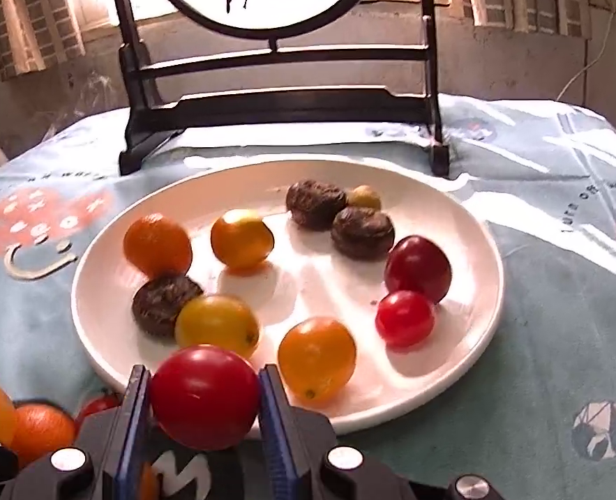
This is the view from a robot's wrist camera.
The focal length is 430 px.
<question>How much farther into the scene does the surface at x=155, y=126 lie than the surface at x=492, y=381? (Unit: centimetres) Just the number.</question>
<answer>29.5</answer>
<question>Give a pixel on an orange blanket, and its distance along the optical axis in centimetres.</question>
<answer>Orange blanket not found.</answer>
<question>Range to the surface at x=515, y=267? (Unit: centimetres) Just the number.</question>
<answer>25.9</answer>
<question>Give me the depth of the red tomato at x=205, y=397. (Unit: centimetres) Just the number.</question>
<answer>10.3</answer>
